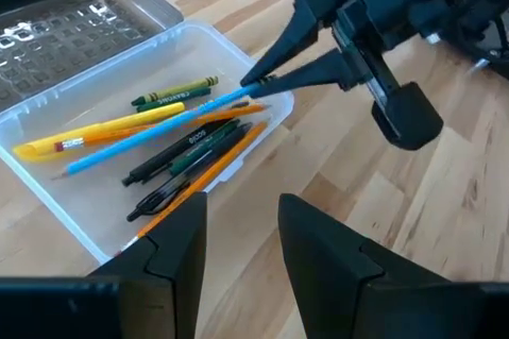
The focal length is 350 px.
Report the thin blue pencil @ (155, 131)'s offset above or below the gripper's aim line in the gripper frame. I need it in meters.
0.021 m down
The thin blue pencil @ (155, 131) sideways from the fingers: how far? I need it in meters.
0.058 m to the left
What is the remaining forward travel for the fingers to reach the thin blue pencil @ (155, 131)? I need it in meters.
about 0.161 m
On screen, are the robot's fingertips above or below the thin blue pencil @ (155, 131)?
below
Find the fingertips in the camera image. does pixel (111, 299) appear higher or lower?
lower
